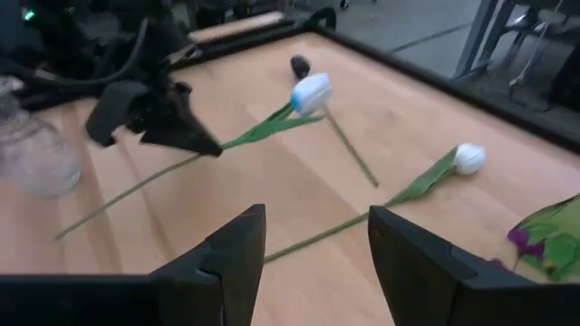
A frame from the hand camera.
- In your own frame, how far and which ways do you need to move to touch the purple flower seen at column 518, row 235? Reply in plain English.
- Go 8.5 inches right, 4.4 inches down and 5.9 inches forward.
- remaining end effector advance to the white tulip seen at column 469, row 154? Reply in plain English.
- 9.4 inches ahead.
- how far sideways is the white tulip seen at column 469, row 154 from the tool tip
Reply in plain English.
- 8.1 inches right, approximately.
